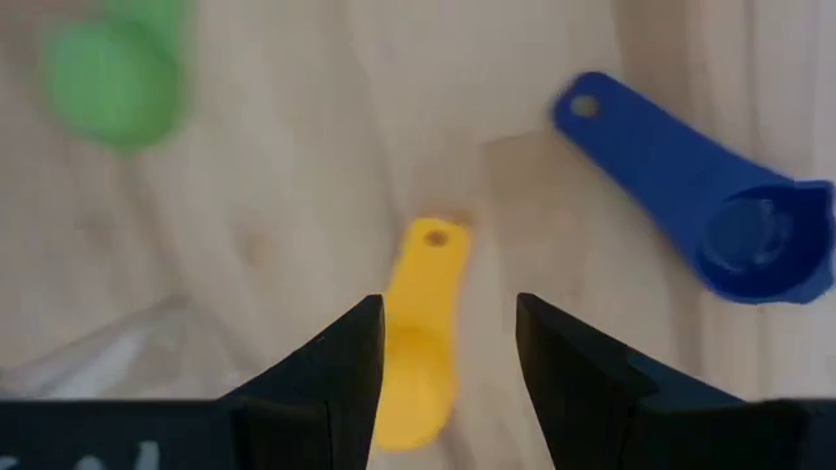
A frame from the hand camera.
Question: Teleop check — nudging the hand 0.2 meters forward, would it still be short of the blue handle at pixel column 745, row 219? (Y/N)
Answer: N

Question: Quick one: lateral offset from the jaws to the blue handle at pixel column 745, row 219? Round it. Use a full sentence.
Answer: With respect to the gripper tips, the lateral displacement of the blue handle at pixel column 745, row 219 is 0.13 meters right.

